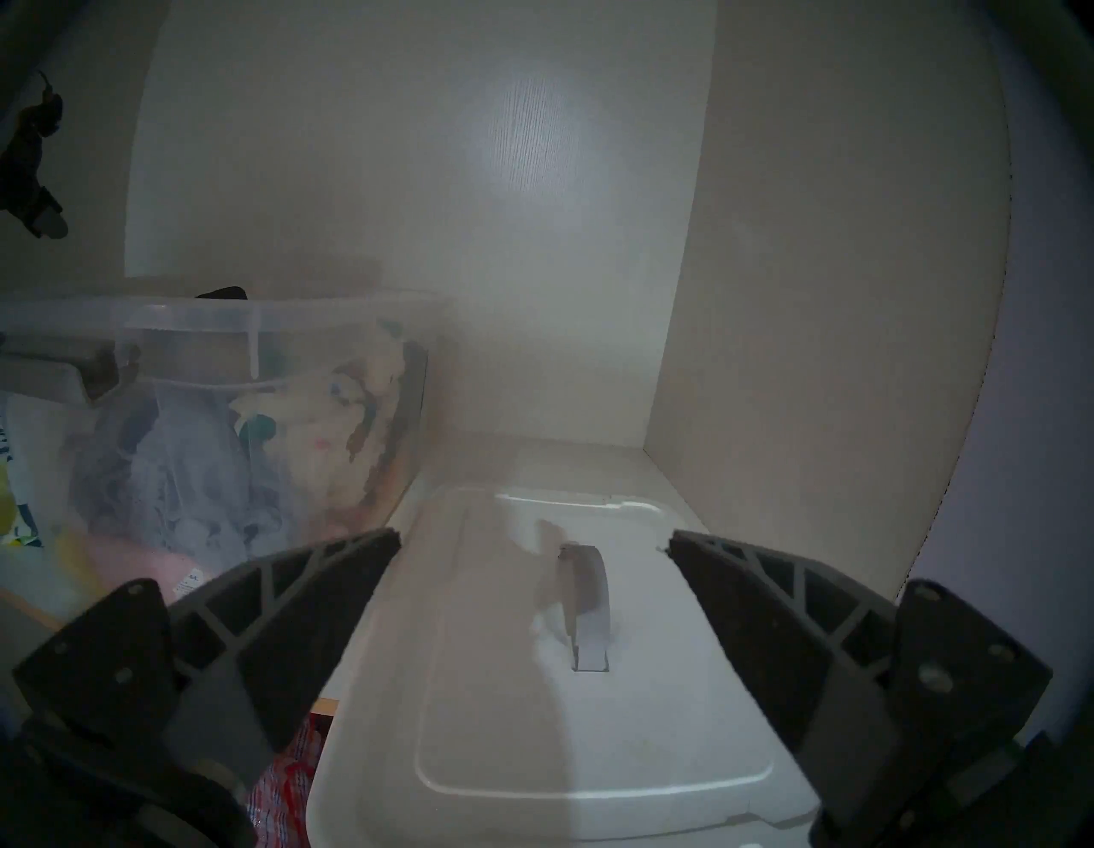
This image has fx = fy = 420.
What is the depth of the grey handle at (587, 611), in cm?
31.2
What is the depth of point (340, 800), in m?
0.162
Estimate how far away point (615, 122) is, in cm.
58.9
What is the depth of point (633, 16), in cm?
53.2
